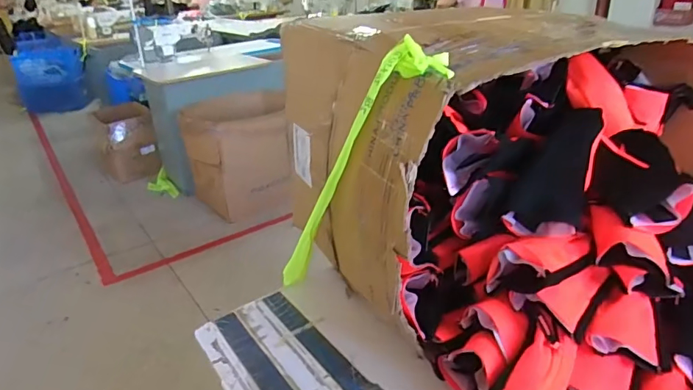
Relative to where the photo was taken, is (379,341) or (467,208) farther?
(379,341)

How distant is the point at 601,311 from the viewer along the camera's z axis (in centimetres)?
61.2

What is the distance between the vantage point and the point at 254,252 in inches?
87.94

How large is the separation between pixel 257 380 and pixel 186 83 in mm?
2319

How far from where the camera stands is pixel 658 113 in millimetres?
789

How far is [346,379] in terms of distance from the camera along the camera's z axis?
27.08 inches

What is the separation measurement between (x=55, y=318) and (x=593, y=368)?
209.1 centimetres

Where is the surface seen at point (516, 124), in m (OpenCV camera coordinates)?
(0.283, -0.118, 0.789)

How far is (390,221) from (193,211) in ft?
7.510

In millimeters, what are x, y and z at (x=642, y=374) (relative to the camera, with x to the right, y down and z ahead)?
(367, 222, 590)

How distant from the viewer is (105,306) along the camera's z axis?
2.034 metres

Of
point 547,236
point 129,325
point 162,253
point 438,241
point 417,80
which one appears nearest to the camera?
point 417,80

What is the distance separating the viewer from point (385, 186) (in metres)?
0.589

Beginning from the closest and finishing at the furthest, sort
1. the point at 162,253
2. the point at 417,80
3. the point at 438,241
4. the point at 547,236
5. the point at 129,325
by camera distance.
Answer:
the point at 417,80 → the point at 547,236 → the point at 438,241 → the point at 129,325 → the point at 162,253

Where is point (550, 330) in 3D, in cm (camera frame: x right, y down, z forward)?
(24.6, 16.3, 57.3)

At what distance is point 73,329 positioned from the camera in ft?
6.228

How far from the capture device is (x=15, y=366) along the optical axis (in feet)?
5.601

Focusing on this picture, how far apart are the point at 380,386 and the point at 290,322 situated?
203mm

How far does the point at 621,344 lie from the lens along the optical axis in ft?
1.912

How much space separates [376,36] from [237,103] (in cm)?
169.6

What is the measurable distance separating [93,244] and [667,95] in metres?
2.532

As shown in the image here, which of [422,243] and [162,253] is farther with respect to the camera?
[162,253]

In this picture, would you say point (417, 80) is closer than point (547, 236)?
Yes
